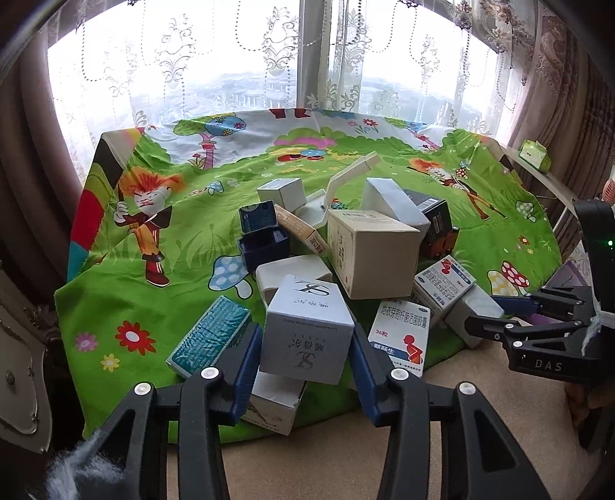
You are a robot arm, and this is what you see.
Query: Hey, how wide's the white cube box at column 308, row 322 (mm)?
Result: Around 39mm.
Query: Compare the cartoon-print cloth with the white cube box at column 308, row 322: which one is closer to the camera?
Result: The white cube box.
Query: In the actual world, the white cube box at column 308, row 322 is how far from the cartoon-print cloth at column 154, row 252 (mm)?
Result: Around 222mm.
